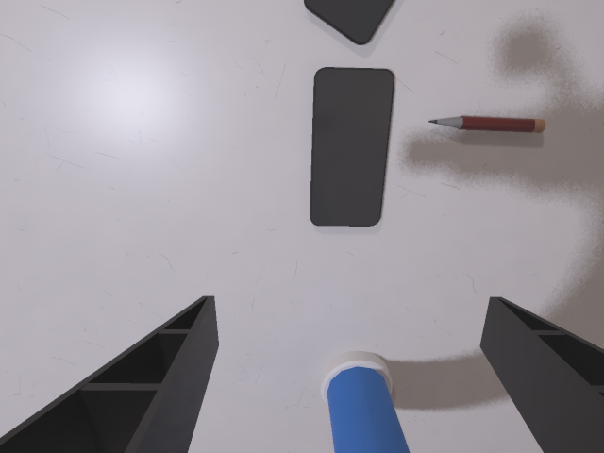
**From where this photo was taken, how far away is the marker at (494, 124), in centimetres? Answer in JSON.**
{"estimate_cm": 35.9}

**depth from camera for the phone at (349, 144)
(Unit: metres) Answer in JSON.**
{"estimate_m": 0.364}

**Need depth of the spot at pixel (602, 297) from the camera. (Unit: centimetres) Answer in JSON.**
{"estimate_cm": 45.3}

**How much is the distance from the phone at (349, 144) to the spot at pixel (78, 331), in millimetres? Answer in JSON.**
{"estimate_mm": 377}

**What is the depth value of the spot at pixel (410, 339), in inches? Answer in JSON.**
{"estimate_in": 18.2}

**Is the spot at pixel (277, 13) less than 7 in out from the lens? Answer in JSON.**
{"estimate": false}

